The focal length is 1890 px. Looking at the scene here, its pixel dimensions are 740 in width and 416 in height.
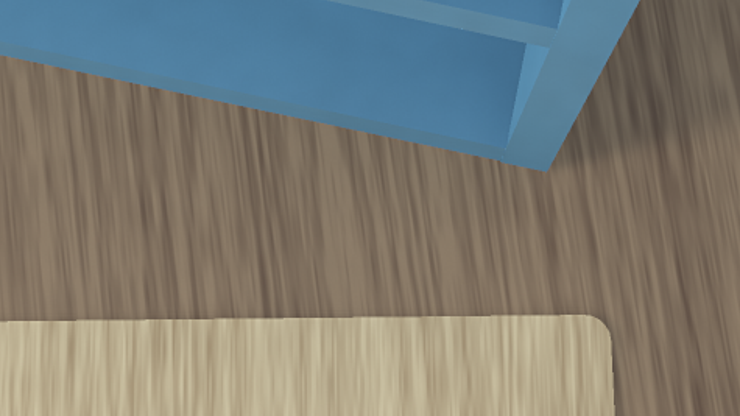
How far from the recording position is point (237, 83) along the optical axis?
68.6 centimetres

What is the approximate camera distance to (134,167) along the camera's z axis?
69.6cm

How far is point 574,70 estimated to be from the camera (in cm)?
58.5

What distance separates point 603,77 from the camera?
2.335 feet

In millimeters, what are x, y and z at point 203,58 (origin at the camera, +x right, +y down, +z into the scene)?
(-60, -54, 688)

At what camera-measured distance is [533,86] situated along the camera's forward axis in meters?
0.608

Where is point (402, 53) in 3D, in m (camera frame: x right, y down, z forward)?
(0.012, -0.056, 0.692)

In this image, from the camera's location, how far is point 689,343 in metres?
0.690

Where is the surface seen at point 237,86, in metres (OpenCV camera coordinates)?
(-0.048, -0.044, 0.686)

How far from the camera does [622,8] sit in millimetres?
525

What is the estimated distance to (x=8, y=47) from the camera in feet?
2.269

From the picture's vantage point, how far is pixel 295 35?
69.1 centimetres
